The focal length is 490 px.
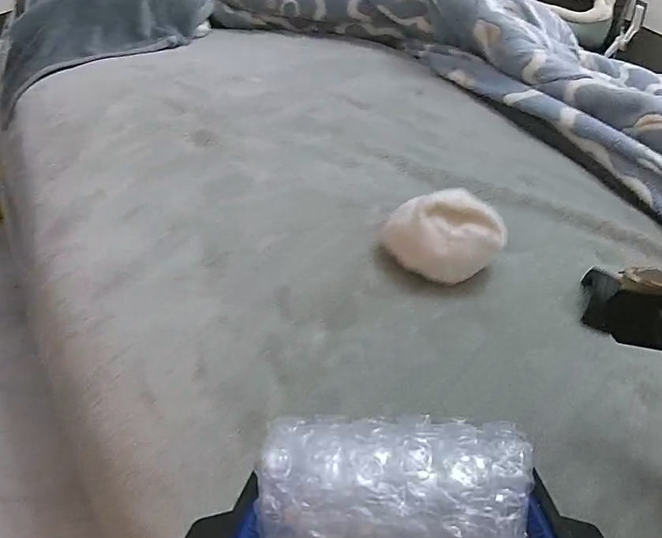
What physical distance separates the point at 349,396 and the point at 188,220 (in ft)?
0.566

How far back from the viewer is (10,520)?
1.662ft

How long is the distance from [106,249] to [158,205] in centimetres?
5.1

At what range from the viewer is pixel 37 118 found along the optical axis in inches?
20.80

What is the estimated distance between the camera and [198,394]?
207 mm

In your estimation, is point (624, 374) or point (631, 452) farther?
point (624, 374)

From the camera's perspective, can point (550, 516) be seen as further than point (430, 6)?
No

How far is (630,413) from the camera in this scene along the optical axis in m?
0.200

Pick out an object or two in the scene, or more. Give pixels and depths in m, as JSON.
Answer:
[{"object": "bed", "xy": [177, 207], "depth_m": 0.325}]

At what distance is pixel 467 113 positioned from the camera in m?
0.562

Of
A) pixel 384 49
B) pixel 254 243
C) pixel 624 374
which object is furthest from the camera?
pixel 384 49

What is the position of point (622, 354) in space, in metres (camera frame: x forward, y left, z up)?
(0.237, -0.165, -0.044)

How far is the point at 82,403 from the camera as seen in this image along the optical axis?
23.3 cm

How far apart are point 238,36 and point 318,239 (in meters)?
0.724

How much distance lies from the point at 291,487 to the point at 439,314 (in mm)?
171

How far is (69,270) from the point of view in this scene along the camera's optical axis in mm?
293

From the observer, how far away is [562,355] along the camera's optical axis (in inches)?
9.09

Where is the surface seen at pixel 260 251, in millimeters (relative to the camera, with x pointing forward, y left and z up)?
(285, 41, 11)
